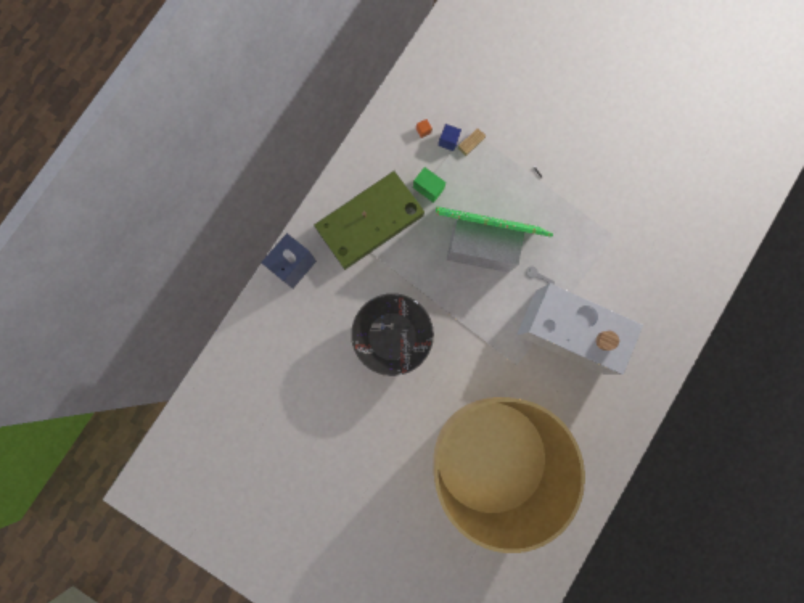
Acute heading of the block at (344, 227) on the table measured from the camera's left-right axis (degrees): 35 deg
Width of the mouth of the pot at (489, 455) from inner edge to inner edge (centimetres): 18.8 centimetres
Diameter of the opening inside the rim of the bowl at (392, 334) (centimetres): 11.8 centimetres
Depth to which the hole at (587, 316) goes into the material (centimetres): 1.0 centimetres
